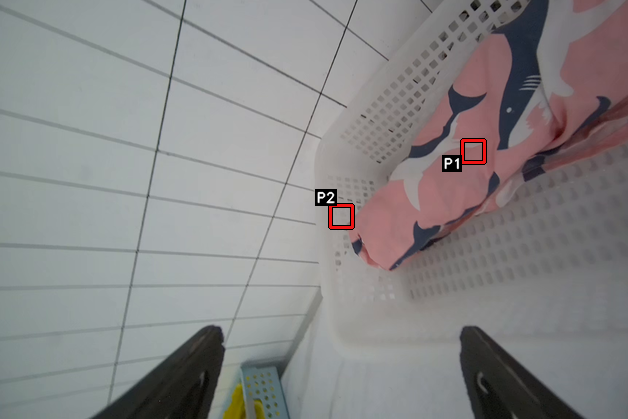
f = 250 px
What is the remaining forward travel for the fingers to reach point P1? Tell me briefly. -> 15.5 centimeters forward.
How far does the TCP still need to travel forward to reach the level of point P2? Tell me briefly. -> Something like 23.4 centimeters.
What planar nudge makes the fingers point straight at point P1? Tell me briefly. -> Slide 11.5 centimeters right and 2.5 centimeters up.
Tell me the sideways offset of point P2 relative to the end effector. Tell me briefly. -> Around 0.5 centimeters left.
